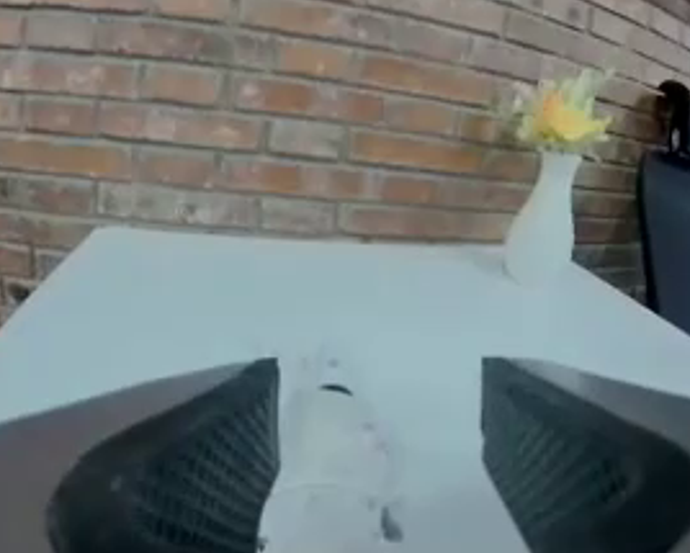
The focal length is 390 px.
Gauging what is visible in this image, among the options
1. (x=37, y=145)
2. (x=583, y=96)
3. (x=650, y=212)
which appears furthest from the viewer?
(x=650, y=212)

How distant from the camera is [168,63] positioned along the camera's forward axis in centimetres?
46.8

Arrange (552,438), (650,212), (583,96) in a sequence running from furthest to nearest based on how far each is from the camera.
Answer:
(650,212), (583,96), (552,438)

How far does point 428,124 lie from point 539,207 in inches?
8.56

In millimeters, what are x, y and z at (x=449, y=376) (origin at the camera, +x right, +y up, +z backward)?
(102, -103, -388)

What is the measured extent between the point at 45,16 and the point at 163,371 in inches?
20.24

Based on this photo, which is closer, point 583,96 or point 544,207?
point 583,96

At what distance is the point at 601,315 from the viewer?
503 mm

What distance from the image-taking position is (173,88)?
486 mm

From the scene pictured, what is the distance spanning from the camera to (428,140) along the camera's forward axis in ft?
1.928

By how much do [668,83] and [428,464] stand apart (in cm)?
81.7

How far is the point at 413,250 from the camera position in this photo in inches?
25.62

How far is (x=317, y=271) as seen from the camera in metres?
0.554

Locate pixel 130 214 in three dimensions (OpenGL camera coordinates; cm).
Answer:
(-33.2, 8.2, -56.3)

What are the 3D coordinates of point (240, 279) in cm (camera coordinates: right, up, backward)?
(-13.4, -0.6, -50.6)

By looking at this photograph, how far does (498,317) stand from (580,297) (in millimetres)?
173

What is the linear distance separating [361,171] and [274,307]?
0.862 ft

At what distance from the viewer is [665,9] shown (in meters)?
0.537

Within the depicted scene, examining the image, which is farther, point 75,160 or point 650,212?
point 650,212

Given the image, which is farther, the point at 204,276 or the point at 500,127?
the point at 500,127

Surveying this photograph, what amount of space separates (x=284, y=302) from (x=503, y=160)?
17.65 inches

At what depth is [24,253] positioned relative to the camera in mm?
562

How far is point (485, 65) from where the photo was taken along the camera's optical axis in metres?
0.542
